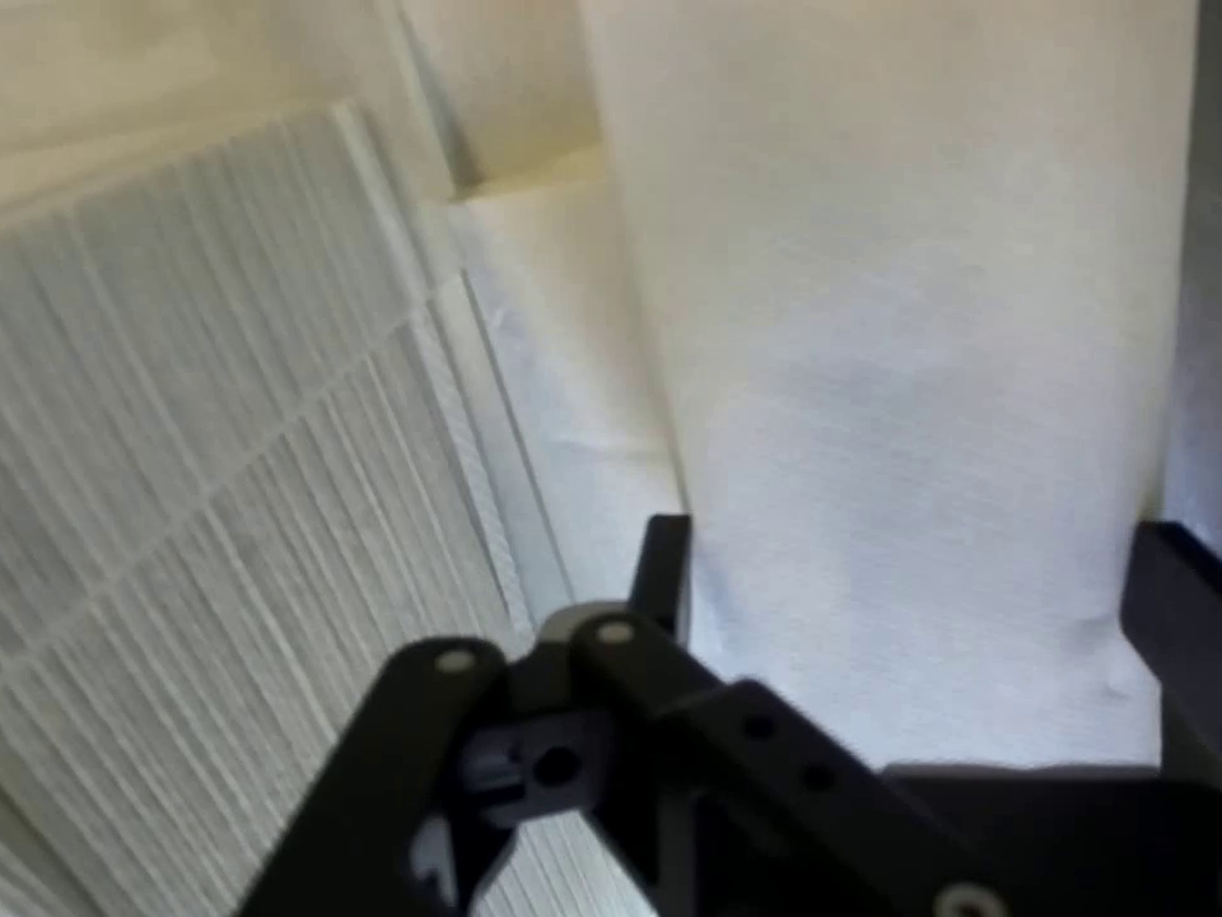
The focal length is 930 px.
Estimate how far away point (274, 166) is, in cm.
12.7
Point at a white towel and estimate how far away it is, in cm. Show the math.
Position in the image: (919, 383)
Endpoints: (666, 382), (1167, 382)
Size in the image = 1167 − 666 = 501 px
Real size ≈ 7.8 cm
Distance from the camera = focal length × real size / size in the image = 930 × 7.8 / 501 = 14.5 cm
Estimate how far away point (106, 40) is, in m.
0.144
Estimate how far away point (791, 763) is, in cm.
8.8
